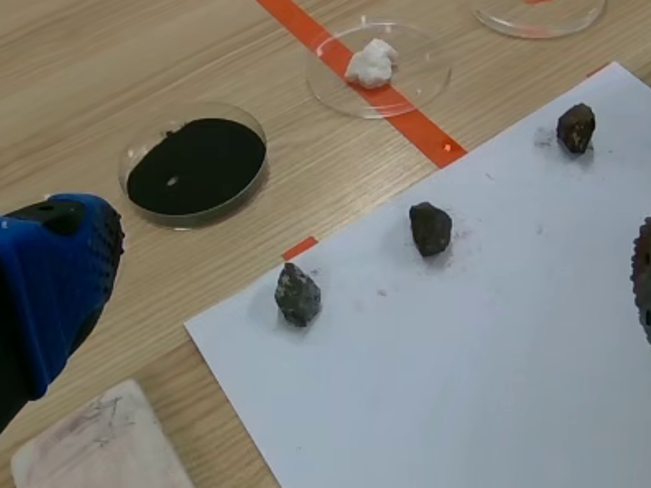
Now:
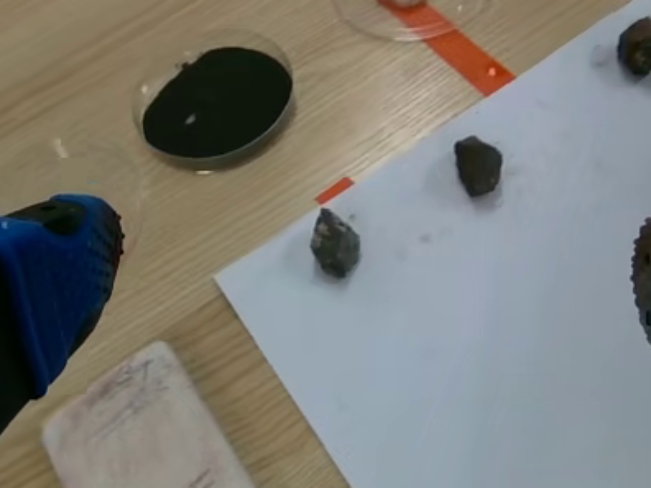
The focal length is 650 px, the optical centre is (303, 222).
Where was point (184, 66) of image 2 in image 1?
[169, 134]
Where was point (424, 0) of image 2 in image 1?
[388, 83]
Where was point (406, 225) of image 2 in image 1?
[364, 281]
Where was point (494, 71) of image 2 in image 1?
[448, 147]
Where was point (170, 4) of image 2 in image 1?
[159, 79]
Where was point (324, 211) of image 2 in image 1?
[288, 264]
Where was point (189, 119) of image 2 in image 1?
[171, 181]
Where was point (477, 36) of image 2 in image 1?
[434, 116]
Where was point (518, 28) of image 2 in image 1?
[471, 110]
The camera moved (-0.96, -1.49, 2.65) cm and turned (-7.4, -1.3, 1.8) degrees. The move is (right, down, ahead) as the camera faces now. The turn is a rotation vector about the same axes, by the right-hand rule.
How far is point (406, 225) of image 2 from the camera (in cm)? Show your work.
In image 1: (364, 281)
Lens distortion: small
Without the rotation = (364, 281) rotated by (7.4, 1.3, -1.8) degrees = (379, 195)
Parallax in y = 195 − 225 = -30 px
Pixels from centre = 195 − 222 = -27 px
Depth = (focal length × move down − pixels from centre × move ahead) / parallax = (650 × (-1.49) − (-27) × 2.65) / (-30) = (-968.5 − (-71.55)) / (-30) = -896.95 / (-30) = 29.9 cm
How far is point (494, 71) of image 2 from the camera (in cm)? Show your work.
In image 1: (448, 147)
Lens distortion: small
Without the rotation = (448, 147) rotated by (7.4, 1.3, -1.8) degrees = (463, 55)
Parallax in x = 463 − 494 = -31 px
Pixels from centre = 463 − 303 = 160 px
Depth = (focal length × move right − pixels from centre × move ahead) / parallax = (650 × (-0.96) − 160 × 2.65) / (-31) = (-624 − 424) / (-31) = -1048 / (-31) = 33.8 cm
